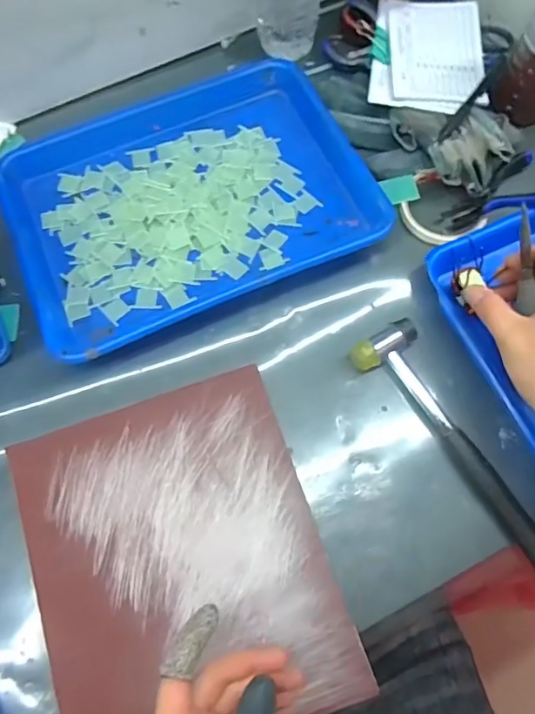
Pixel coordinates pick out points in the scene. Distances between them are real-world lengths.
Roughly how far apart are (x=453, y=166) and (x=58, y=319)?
395 mm

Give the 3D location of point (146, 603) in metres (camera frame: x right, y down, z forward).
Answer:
(-0.096, 0.196, 0.387)

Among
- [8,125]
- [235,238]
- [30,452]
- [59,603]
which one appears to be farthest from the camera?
[8,125]

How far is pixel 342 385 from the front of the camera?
0.455 meters

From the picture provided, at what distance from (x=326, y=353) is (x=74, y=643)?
31.6cm

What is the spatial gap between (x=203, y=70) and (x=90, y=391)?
38.7 cm

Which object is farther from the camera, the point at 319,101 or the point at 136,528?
the point at 319,101

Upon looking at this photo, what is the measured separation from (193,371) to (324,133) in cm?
27.7

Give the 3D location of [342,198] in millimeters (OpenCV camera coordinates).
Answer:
(73, -154, 507)

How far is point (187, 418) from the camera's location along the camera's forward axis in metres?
0.444

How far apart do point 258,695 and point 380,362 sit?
274 mm

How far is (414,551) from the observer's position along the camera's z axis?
1.326 ft

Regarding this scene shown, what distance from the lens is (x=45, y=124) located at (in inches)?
21.85

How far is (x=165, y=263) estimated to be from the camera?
483 millimetres

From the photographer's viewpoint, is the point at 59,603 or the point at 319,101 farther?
the point at 319,101

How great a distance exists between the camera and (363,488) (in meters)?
0.422

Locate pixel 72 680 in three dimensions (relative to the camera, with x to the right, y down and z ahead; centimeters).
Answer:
(-14.9, 24.7, 36.9)

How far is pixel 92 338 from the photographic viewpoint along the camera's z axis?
17.69 inches

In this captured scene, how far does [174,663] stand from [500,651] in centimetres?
93.5

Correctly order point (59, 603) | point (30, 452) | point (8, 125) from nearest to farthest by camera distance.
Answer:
1. point (59, 603)
2. point (30, 452)
3. point (8, 125)

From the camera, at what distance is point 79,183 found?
52.2cm

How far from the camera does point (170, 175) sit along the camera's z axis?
0.523 m

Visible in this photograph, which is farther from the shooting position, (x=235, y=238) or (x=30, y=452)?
(x=235, y=238)
